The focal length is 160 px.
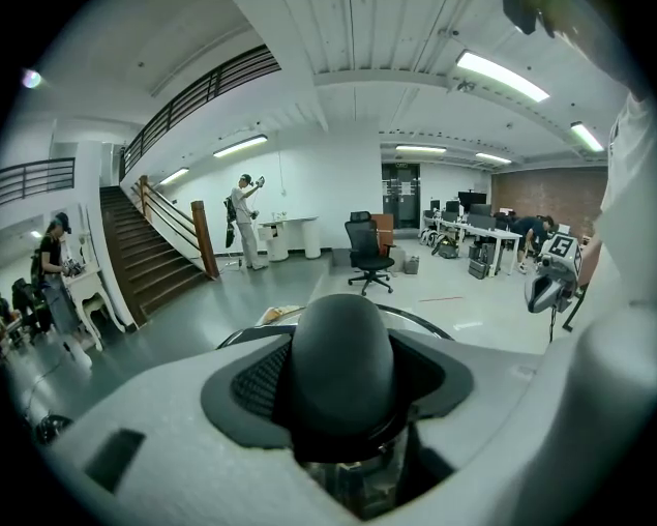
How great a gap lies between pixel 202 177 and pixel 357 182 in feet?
12.35

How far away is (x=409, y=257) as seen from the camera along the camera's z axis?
2592 millimetres

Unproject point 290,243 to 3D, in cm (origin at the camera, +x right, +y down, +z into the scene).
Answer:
(-81.9, -40.9, 327.9)

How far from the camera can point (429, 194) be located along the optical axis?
4.50 meters

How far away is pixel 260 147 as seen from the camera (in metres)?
2.69

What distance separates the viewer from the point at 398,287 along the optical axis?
7.175ft

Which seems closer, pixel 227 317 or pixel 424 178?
pixel 227 317

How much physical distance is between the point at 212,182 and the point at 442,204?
6.95m

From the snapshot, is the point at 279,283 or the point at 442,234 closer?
the point at 279,283

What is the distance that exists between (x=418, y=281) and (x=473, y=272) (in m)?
1.09

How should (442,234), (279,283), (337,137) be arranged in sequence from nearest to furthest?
1. (279,283)
2. (337,137)
3. (442,234)

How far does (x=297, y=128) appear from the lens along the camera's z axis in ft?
8.15

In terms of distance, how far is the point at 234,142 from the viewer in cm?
254.7

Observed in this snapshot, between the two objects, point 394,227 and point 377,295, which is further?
point 394,227

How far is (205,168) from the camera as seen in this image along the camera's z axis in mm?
2922

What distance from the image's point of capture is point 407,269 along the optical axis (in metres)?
2.55

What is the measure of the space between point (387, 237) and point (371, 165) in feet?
4.68

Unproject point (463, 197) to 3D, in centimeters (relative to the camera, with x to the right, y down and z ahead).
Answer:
(456.5, -223.5, 404.5)

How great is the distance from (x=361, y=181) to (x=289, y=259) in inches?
80.80

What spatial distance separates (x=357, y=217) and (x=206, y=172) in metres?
3.82

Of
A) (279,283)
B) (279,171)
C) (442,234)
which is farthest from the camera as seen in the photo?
(442,234)

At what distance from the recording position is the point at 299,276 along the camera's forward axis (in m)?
2.18

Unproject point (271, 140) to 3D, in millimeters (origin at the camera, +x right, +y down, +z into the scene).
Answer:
(-1188, -2507, 2614)
